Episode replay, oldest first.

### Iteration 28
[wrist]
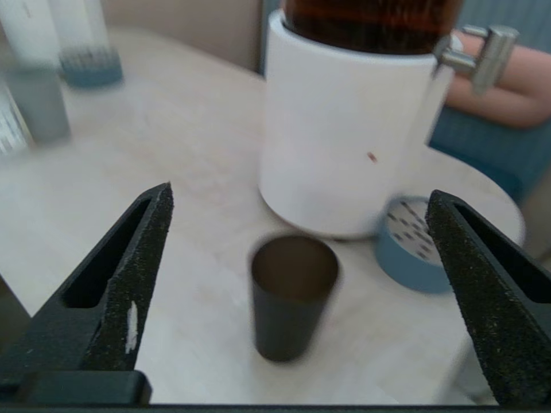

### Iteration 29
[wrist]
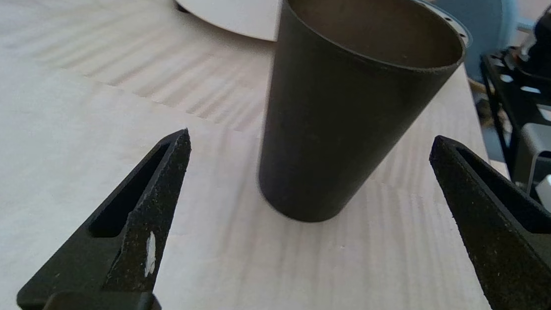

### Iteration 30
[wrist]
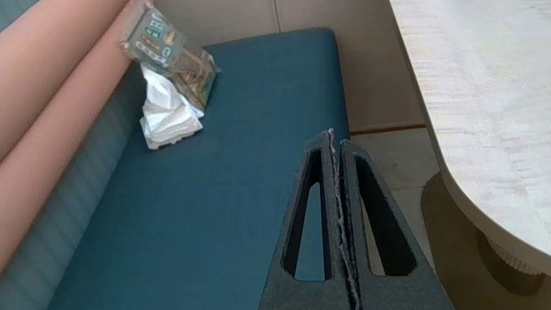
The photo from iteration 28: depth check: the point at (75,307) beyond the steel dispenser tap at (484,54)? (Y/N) N
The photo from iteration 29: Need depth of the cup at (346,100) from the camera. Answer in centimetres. 13.0
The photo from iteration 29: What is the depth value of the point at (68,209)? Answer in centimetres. 18.7
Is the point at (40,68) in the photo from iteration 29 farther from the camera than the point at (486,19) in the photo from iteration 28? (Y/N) N
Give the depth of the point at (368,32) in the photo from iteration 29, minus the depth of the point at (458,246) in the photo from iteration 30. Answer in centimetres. -95.4
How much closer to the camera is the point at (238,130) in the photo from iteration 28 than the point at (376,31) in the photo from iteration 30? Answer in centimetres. 78.6
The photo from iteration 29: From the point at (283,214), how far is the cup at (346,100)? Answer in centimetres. 10.0
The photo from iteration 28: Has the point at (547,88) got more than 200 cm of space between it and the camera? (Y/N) N
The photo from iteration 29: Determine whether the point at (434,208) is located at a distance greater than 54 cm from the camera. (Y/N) N
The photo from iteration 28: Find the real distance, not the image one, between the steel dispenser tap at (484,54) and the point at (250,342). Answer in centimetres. 36.6
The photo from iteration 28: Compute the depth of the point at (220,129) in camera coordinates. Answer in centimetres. 76.1
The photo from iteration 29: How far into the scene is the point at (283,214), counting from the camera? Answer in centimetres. 20.6
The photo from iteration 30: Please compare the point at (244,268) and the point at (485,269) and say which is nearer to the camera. point at (244,268)
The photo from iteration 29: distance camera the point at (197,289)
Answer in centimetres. 16.7
